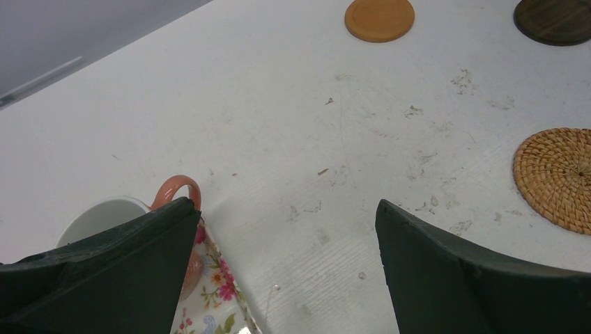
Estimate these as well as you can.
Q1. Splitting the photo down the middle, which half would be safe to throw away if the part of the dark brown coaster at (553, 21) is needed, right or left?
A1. left

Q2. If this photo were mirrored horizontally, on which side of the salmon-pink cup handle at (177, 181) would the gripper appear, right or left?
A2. left

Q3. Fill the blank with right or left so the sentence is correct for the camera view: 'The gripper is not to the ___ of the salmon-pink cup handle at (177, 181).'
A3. left

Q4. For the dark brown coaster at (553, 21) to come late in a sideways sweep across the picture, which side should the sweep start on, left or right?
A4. left

